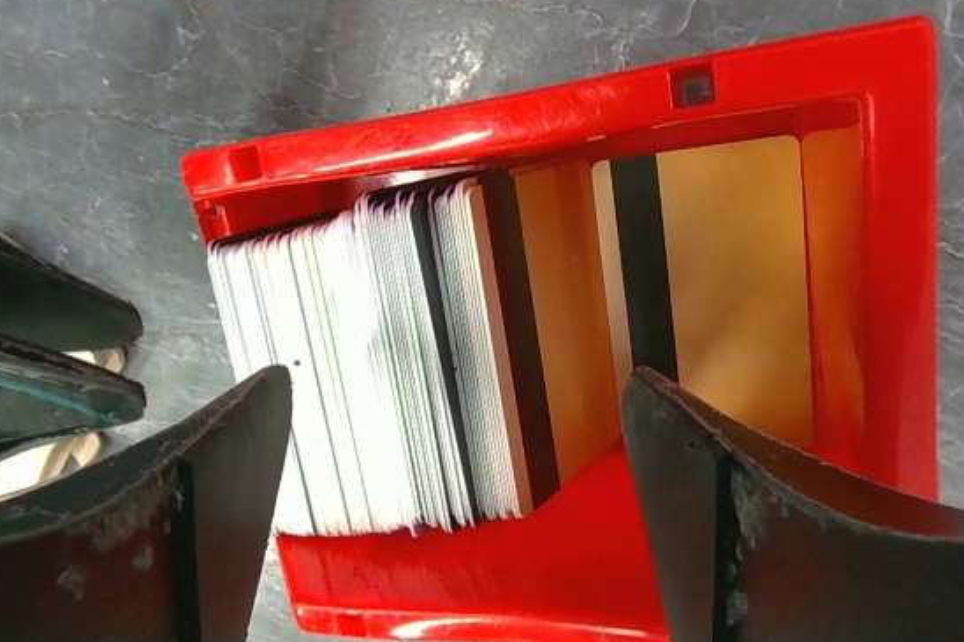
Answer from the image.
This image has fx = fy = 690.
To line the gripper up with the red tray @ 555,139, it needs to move 19 millimetres right.
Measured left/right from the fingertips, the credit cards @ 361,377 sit 23 millimetres left.
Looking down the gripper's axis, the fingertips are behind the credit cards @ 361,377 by 15 millimetres.
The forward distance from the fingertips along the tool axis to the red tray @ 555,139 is 20 millimetres.
